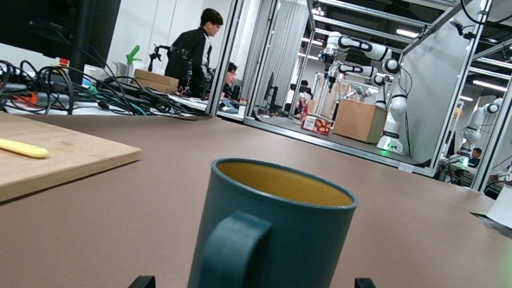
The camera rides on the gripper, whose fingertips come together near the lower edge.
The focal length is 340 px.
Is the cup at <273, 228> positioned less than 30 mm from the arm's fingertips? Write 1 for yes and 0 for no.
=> 0
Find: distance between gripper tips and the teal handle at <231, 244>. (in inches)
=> 2
